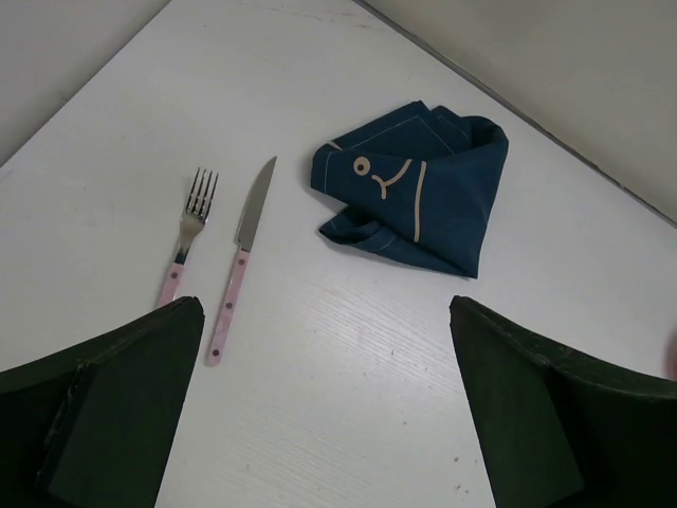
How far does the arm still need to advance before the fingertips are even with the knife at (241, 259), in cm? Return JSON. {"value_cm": 18.3}
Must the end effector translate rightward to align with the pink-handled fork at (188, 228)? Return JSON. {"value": false}
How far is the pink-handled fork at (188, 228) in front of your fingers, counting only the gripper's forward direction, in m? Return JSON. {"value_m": 0.201}
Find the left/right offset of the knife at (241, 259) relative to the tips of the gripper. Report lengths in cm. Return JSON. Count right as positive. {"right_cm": -9.4}
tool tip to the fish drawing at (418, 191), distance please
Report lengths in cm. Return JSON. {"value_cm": 31.6}
